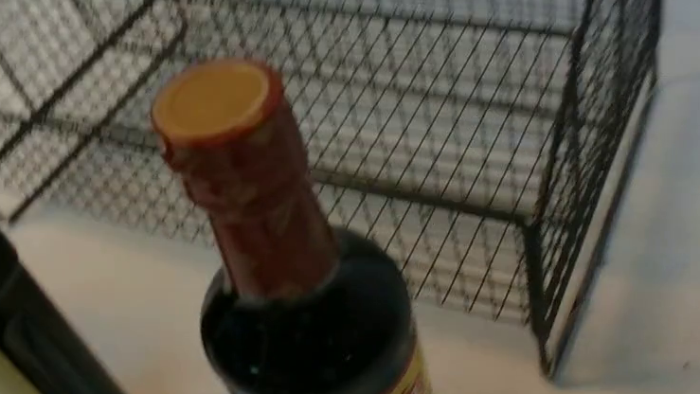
Where in the image can you see a rack? If something is missing from the image, reply "not visible".
Answer: 368,61
